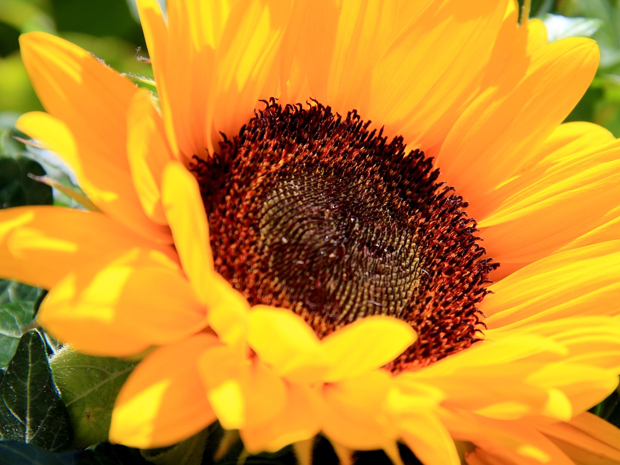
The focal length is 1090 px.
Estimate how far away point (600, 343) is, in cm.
22.9
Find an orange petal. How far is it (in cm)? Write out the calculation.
Location: (86, 124)
Edge pixels: (38, 32), (154, 239)
Apparent span = sqrt((154 - 38)**2 + (239 - 32)**2) = 237 px
Physical span ~ 4.9 cm
Depth = focal length * physical span / apparent span = 1090 * 4.9 / 237 = 22.5 cm
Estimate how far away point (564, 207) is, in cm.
28.5
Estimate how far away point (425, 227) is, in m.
0.301
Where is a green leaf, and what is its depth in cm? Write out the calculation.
Location: (89, 391)
Edge pixels: (85, 355), (94, 443)
Apparent span = sqrt((94 - 85)**2 + (443 - 355)**2) = 88 px
Physical span ~ 1.9 cm
Depth = focal length * physical span / apparent span = 1090 * 1.9 / 88 = 23.5 cm
